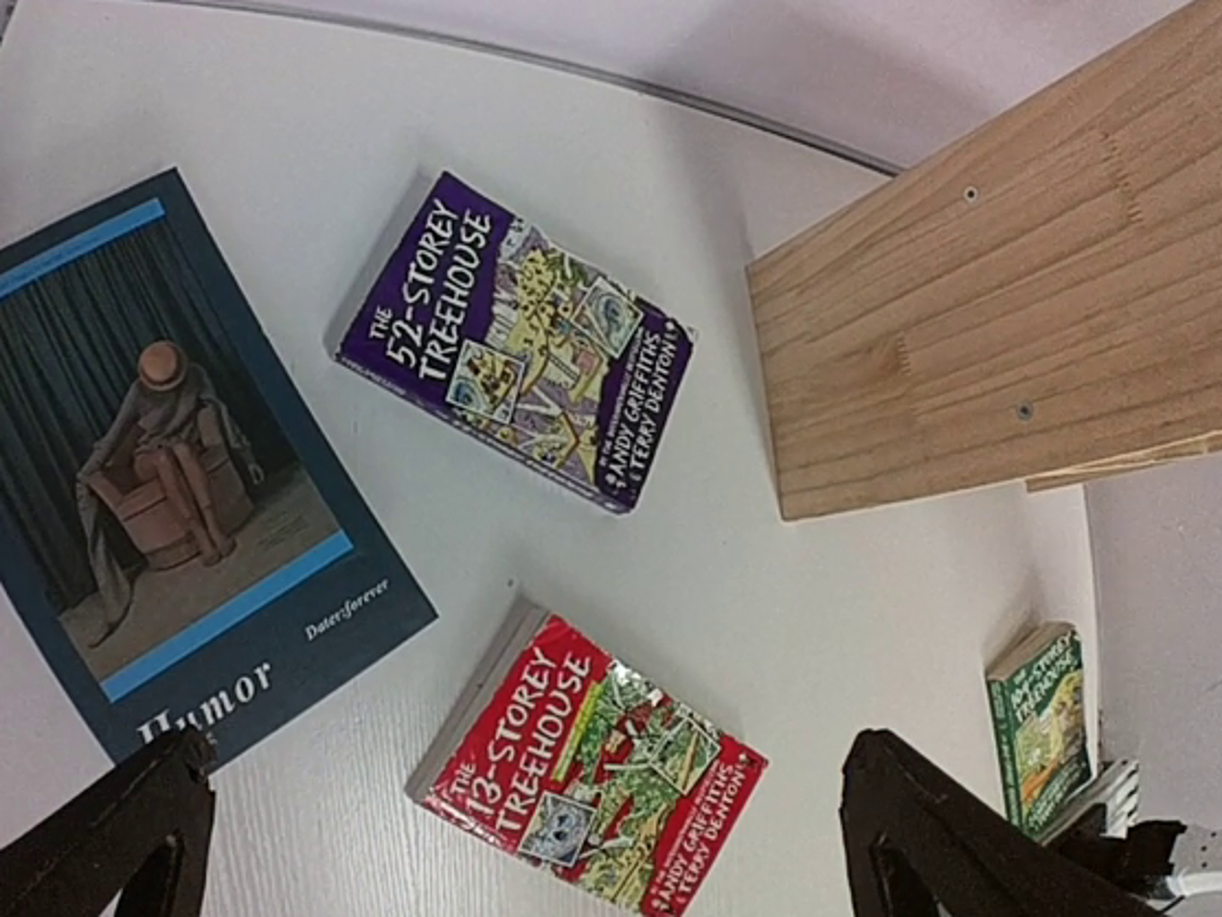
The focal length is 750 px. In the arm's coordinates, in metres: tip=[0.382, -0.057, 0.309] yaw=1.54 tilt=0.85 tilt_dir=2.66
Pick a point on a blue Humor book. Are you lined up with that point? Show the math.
Blue Humor book: pixel (198, 571)
Where the gripper would land if it went straight down: (283, 662)
Offset right in the image: about -0.042 m
Offset up in the image: about 0.040 m
Image right, in the arm's axes = (cos(yaw), sin(yaw)) = (cos(1.54), sin(1.54)) = (0.031, 1.000)
Image up, in the arm's axes = (-sin(yaw), cos(yaw)) = (-1.000, 0.031)
Move = offset right * image right + offset up * image up = -0.042 * (0.031, 1.000) + 0.040 * (-1.000, 0.031) = (-0.041, -0.041) m
Target = tip + move = (0.382, -0.057) + (-0.041, -0.041) = (0.341, -0.098) m
Length of the move = sqrt((-0.041)^2 + (-0.041)^2) = 0.058 m
Lined up (within 0.02 m)? 0.058 >= 0.02, so no
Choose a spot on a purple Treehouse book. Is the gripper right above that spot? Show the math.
Purple Treehouse book: pixel (488, 325)
Where the gripper would land if it went straight down: (283, 662)
Offset right in the image: about 0.105 m
Offset up in the image: about 0.190 m
Image right, in the arm's axes = (cos(yaw), sin(yaw)) = (cos(1.54), sin(1.54)) = (0.031, 1.000)
Image up, in the arm's axes = (-sin(yaw), cos(yaw)) = (-1.000, 0.031)
Move = offset right * image right + offset up * image up = 0.105 * (0.031, 1.000) + 0.190 * (-1.000, 0.031) = (-0.187, 0.111) m
Target = tip + move = (0.382, -0.057) + (-0.187, 0.111) = (0.195, 0.054) m
Length of the move = sqrt((-0.187)^2 + 0.111^2) = 0.217 m
Lined up (within 0.02 m)? 0.217 >= 0.02, so no
